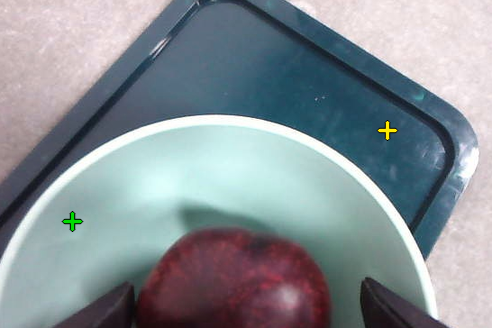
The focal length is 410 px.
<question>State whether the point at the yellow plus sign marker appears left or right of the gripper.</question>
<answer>right</answer>
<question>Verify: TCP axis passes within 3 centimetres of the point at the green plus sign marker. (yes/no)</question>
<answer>no</answer>
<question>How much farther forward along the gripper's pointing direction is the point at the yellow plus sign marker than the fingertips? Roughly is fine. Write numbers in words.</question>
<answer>nine centimetres</answer>
